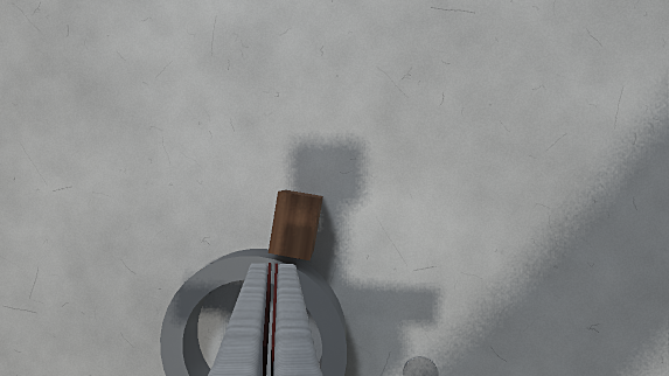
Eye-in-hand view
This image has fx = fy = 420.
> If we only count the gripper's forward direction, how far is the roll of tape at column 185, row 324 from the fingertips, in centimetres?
8.7
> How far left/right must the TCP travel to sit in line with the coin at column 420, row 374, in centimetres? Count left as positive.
-7.7
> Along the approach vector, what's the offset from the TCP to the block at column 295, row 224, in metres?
0.097
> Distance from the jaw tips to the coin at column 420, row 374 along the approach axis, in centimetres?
7.9
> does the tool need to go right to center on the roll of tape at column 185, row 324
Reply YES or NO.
NO
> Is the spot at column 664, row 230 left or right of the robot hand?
right
